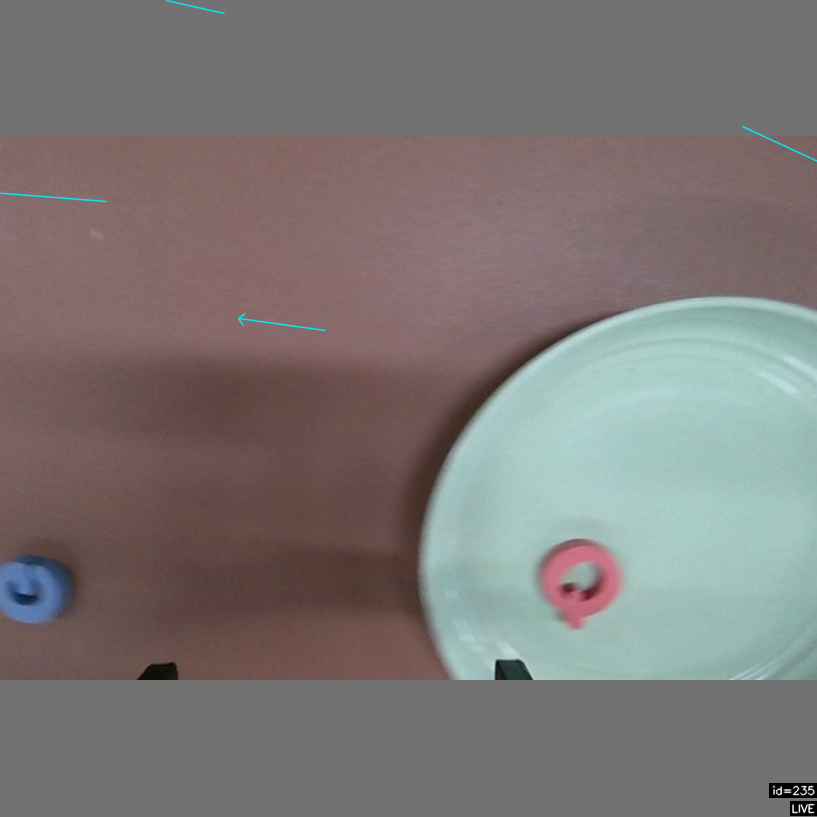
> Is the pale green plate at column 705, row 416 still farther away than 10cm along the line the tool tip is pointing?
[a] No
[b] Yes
a
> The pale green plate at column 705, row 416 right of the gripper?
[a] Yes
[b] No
a
